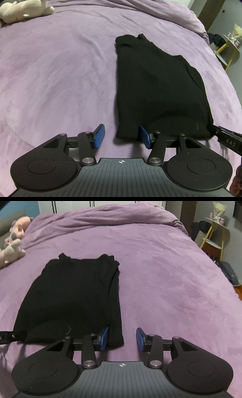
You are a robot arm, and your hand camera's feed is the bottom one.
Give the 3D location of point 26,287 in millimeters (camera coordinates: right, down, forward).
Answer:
(-301, -52, 260)

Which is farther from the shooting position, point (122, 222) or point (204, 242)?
point (204, 242)

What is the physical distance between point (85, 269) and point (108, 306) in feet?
0.46

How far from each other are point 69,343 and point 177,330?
152 mm

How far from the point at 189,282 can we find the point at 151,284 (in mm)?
100

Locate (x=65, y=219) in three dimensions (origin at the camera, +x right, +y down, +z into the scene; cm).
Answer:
(-44.3, -65.6, 61.3)

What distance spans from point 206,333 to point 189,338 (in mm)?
40

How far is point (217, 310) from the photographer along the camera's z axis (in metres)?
0.17

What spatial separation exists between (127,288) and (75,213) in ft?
3.16

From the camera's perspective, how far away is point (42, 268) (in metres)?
0.33

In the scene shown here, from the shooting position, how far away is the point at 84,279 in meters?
0.22

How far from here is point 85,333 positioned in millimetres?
146

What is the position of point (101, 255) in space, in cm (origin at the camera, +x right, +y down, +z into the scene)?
(-5.9, -14.1, 30.6)

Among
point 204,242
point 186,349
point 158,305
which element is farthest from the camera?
point 204,242

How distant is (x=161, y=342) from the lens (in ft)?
0.27

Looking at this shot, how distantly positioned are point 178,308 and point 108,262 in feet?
0.63

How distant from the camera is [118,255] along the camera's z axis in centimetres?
32.9

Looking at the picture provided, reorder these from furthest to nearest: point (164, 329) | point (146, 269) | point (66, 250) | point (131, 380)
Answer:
point (66, 250)
point (146, 269)
point (164, 329)
point (131, 380)

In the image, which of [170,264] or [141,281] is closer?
[141,281]

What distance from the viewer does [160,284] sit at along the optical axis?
236 millimetres

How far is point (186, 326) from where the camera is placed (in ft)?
0.53

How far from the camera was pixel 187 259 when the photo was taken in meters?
0.31
